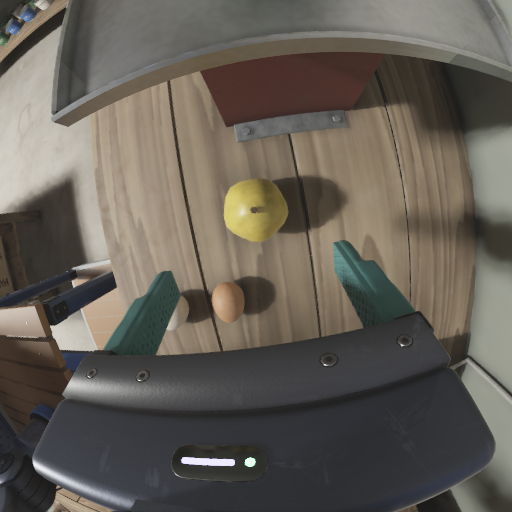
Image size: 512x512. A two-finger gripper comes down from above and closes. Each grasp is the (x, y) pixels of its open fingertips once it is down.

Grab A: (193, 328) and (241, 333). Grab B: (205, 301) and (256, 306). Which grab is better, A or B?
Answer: B

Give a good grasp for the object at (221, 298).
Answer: [[209, 299], [252, 297]]

